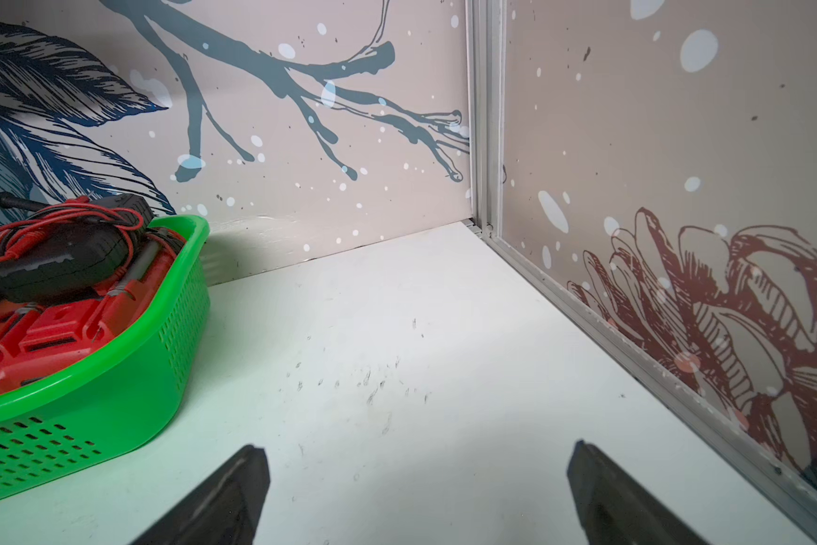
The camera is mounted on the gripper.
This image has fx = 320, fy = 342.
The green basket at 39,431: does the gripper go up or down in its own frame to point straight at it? Move the gripper down.
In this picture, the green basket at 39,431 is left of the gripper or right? The answer is left.
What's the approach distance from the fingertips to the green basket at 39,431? About 7.0 cm along the axis.
